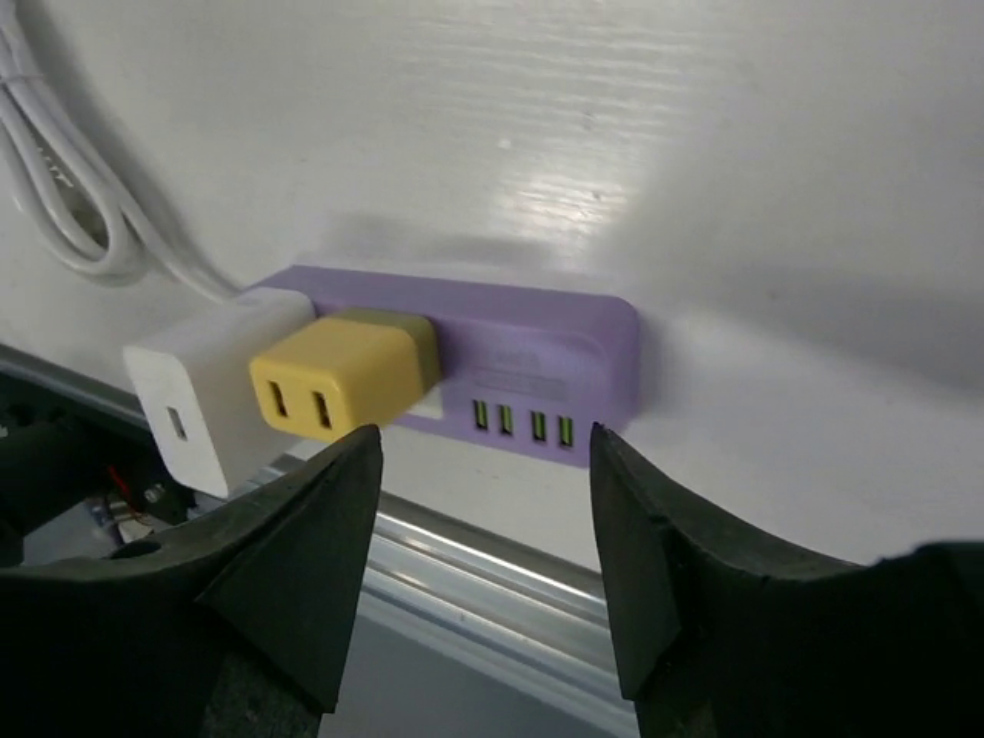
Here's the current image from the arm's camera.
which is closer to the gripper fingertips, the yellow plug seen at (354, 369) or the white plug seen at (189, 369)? yellow plug
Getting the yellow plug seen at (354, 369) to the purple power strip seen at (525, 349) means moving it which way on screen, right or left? right
